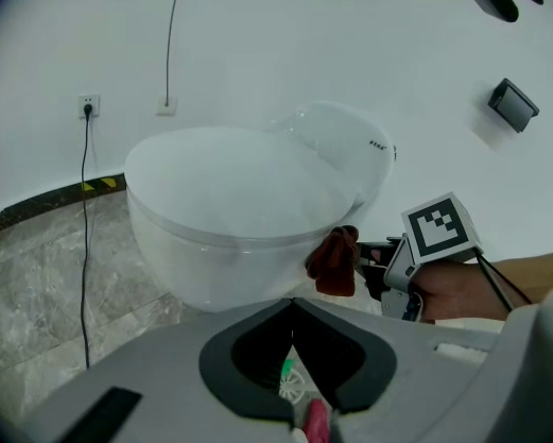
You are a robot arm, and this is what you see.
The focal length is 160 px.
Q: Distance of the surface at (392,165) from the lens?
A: 33.3 centimetres.
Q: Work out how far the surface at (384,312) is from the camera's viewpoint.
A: The camera is 15.6 centimetres from the surface at (384,312).
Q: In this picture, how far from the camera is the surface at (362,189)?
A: The depth is 35.7 centimetres.
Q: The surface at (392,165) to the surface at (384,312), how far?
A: My estimate is 35.4 centimetres.
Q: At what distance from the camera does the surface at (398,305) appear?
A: It's about 14.3 centimetres away.
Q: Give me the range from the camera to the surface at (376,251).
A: Close to 18.4 centimetres.
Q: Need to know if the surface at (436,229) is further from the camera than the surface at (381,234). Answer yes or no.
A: no
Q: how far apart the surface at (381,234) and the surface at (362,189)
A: My estimate is 46.3 centimetres.
